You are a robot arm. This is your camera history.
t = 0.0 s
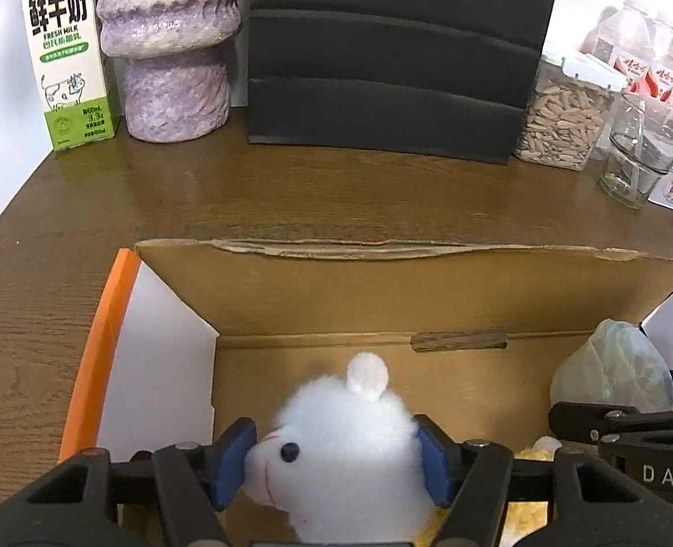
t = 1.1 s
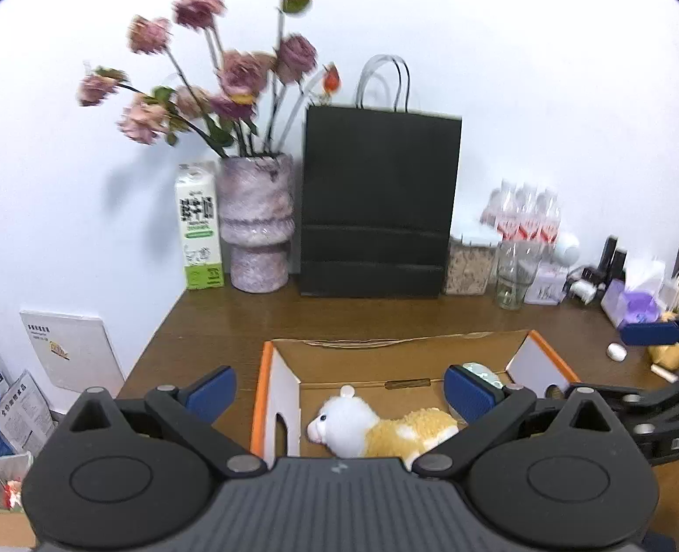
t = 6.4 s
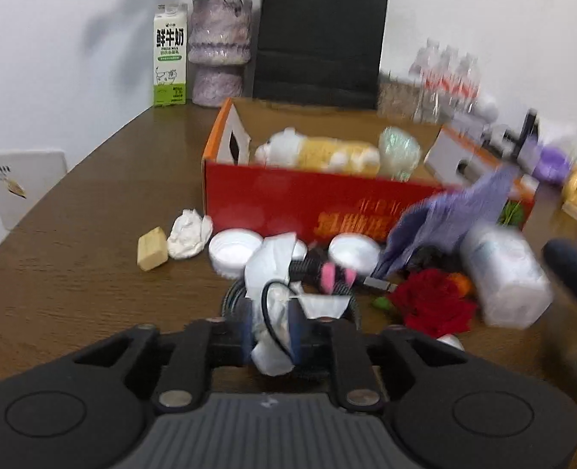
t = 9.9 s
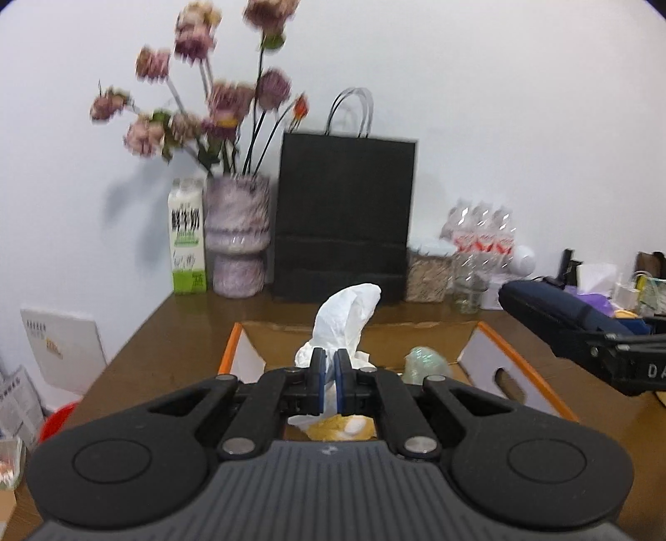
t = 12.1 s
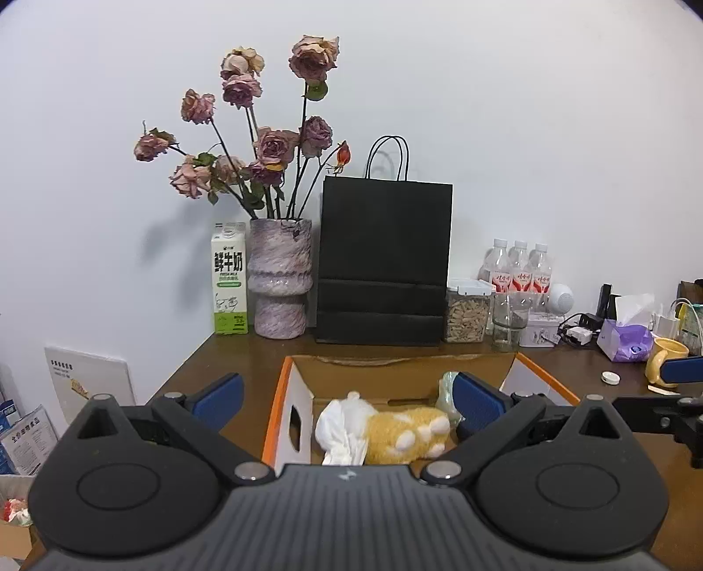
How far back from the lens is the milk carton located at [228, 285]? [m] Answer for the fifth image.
Roughly 0.645 m
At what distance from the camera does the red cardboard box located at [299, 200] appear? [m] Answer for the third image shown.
Roughly 0.238 m
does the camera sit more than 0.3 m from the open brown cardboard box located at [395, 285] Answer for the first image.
Nope
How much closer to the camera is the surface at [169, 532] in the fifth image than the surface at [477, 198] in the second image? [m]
0.596 m
